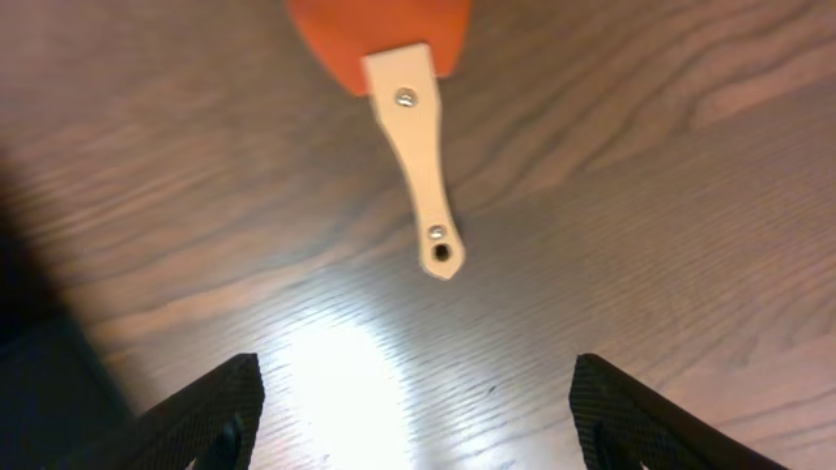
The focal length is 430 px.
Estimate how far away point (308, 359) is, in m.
0.269
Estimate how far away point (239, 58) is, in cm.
22.3
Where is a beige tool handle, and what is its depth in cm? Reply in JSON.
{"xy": [399, 67], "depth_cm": 21.6}
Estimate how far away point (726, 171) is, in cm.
26.4
